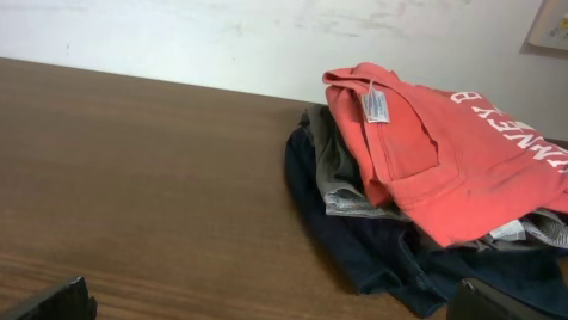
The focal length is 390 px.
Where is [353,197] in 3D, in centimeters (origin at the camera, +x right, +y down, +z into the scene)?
(5.9, 3.2, 33.5)

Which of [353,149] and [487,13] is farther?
[487,13]

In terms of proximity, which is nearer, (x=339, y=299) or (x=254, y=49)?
(x=339, y=299)

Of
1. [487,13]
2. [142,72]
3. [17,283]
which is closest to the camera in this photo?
[17,283]

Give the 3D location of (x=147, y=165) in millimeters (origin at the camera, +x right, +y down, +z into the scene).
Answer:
(-150, 6, 419)

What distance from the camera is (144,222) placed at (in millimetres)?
346

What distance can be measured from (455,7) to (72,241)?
21.78 inches

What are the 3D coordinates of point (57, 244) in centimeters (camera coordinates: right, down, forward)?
(-18.6, 6.9, 31.0)

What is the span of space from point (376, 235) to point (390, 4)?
0.366 m

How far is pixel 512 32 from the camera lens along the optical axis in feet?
1.847

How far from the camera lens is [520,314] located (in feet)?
0.242

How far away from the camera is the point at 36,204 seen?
0.342 m

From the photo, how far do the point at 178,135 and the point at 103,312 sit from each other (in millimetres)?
257

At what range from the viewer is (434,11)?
0.550m

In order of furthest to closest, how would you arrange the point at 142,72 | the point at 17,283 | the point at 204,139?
the point at 142,72 → the point at 204,139 → the point at 17,283

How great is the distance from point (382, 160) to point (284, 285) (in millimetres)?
128

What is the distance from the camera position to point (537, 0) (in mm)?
539

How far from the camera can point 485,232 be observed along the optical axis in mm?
294

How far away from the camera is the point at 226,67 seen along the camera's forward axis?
60.5cm

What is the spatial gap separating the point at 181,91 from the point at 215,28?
10.8 centimetres

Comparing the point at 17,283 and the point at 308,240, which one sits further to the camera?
the point at 308,240

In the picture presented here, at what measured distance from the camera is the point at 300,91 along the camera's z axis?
62.2 cm

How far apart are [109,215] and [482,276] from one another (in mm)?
326
